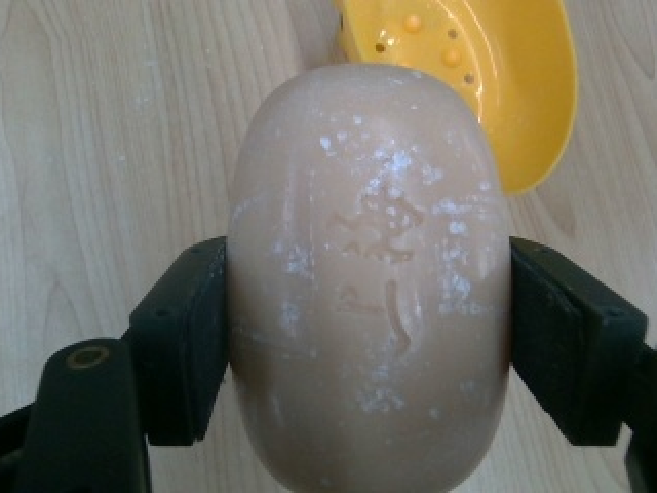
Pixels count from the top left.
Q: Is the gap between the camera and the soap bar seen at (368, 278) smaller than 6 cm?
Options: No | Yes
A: No
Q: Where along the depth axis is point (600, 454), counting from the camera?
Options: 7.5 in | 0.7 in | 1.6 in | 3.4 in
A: 7.5 in
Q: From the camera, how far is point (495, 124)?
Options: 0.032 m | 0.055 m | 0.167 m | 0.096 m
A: 0.167 m
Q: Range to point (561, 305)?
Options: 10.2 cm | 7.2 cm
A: 7.2 cm
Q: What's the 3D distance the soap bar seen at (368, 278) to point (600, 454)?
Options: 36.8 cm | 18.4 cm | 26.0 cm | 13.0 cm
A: 18.4 cm
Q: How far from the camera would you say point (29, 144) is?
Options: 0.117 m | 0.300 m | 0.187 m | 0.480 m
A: 0.187 m
